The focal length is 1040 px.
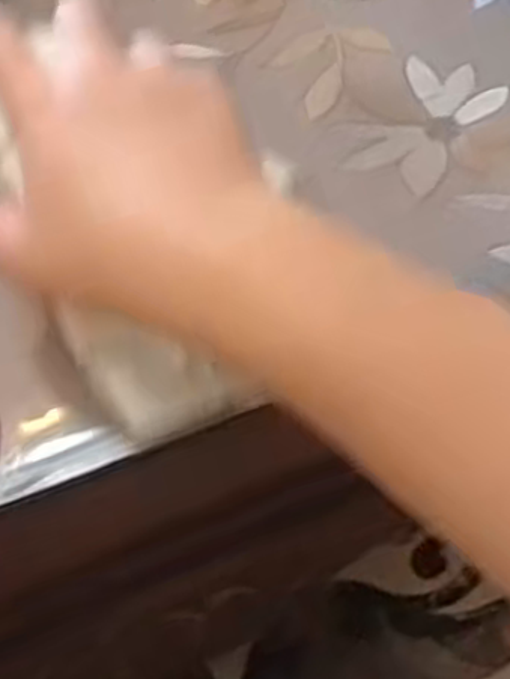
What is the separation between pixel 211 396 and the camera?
41.9cm

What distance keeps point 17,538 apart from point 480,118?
39.7 centimetres

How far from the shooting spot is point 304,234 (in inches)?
13.61

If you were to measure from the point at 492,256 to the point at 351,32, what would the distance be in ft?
0.505

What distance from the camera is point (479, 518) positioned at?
13.39 inches

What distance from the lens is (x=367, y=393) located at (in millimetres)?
346

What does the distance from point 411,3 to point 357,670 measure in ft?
1.967

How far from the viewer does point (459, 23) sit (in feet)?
1.756

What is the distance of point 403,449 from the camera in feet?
1.130

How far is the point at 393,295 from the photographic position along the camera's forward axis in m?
0.343

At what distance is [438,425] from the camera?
1.122ft

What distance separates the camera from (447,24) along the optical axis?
53.5 centimetres

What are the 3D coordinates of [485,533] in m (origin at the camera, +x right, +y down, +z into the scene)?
(0.070, 0.058, 0.340)

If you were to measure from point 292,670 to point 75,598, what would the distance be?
0.260m

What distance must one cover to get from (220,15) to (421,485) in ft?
1.012

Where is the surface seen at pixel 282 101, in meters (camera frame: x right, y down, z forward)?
(0.014, -0.119, 0.515)

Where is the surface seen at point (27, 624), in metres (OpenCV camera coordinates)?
(-0.147, 0.179, 0.701)
